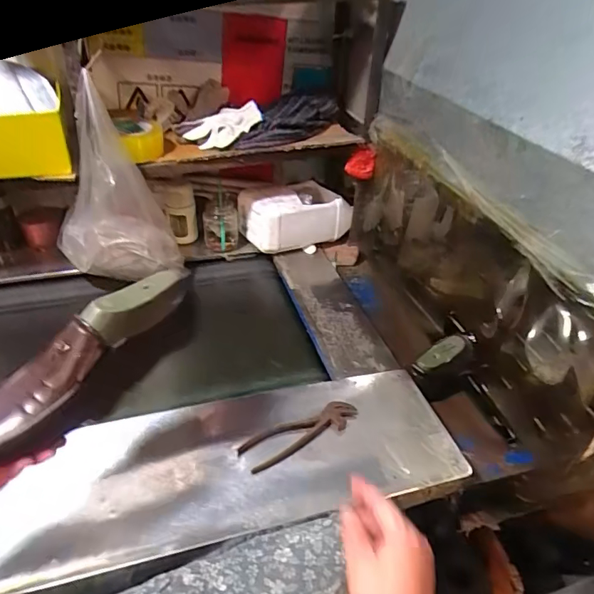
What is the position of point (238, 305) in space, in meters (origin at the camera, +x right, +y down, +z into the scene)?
(-0.125, 0.018, 1.008)

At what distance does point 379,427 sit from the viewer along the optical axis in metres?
0.756

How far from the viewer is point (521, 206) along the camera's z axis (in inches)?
27.02

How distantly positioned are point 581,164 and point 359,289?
0.645m

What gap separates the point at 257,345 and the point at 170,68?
25.55 inches

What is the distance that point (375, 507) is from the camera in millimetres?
415

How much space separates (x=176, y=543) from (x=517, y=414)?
681 mm

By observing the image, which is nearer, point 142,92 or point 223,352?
point 223,352

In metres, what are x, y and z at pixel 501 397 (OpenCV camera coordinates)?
(0.411, 0.201, 0.941)

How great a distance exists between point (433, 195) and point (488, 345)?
0.346m

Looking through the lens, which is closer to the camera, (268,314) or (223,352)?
(223,352)

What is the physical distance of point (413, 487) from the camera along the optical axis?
67.0 centimetres

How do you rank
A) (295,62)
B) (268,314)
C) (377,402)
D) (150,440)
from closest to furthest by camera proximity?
(150,440)
(377,402)
(268,314)
(295,62)

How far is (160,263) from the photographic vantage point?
95.0 centimetres

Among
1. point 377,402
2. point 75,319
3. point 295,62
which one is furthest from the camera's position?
point 295,62

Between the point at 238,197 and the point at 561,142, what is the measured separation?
0.775m

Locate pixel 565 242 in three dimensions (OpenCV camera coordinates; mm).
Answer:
(371, -75, 646)

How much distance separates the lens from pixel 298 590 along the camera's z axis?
51.8 cm

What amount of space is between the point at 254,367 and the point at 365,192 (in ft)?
1.817

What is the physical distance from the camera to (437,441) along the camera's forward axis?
737mm

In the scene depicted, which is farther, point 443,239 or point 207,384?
point 443,239

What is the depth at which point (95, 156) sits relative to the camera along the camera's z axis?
2.696ft

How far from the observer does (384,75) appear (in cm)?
96.9
